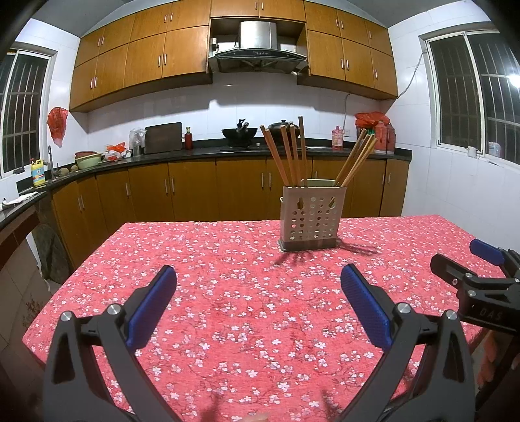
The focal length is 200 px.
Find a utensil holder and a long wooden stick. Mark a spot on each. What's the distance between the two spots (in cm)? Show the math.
Utensil holder: pixel (311, 211), depth ≈ 40.2 cm
Long wooden stick: pixel (268, 135), depth ≈ 30.7 cm
Gap across the image ≈ 15.5 cm
Depth gap = 40.2 − 30.7 = 9.5 cm
Total distance = √(gap across the image² + depth gap²) = √(15.5² + 9.5²) = 18.2 cm
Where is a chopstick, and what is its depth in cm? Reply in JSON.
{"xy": [353, 155], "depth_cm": 34.0}
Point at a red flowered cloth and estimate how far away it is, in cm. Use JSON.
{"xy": [259, 328], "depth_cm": 23.7}
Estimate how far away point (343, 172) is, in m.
0.366
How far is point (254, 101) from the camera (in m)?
1.836
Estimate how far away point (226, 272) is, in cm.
35.7
